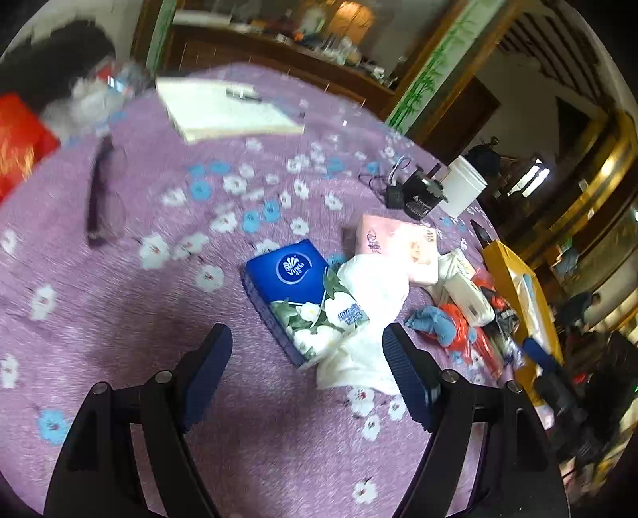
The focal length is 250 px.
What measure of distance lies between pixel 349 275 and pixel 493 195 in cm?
389.3

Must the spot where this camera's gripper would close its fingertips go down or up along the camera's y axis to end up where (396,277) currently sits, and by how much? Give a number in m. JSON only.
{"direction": "up", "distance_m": 0.022}

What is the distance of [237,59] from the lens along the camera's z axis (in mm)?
831

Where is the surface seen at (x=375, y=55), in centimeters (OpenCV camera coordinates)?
(35.2, -104.9, 88.7)

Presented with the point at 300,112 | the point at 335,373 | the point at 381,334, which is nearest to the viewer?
the point at 335,373

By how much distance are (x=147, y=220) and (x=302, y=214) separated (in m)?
0.14

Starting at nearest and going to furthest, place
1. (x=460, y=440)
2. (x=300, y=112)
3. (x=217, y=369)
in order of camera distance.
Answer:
(x=460, y=440), (x=217, y=369), (x=300, y=112)

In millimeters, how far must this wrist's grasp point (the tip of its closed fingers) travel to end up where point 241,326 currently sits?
41

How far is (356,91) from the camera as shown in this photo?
961 millimetres

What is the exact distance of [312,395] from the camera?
13.4cm

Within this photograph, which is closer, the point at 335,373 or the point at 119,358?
the point at 119,358

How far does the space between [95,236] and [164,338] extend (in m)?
0.09

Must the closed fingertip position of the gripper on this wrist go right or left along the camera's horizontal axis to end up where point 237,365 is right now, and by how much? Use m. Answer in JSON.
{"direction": "left", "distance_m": 0.039}

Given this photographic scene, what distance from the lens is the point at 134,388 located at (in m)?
0.06

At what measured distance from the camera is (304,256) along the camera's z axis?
0.16 metres

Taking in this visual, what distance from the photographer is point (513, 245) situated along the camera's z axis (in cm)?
165.7

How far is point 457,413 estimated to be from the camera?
0.05m

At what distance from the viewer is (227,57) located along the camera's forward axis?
2.704 feet

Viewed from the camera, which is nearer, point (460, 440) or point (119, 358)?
point (460, 440)

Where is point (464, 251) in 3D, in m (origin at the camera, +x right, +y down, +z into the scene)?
(0.267, -0.016, 0.355)

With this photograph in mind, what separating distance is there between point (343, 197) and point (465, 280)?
16.3 centimetres

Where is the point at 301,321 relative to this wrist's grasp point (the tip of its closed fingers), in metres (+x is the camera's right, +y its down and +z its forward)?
(-0.002, -0.002, 0.003)

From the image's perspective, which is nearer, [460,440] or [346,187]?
[460,440]

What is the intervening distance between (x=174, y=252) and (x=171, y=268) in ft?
0.04

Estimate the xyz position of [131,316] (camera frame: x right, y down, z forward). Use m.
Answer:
(-0.100, 0.031, 0.113)

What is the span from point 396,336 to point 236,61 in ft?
4.19

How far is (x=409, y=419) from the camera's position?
0.480 feet
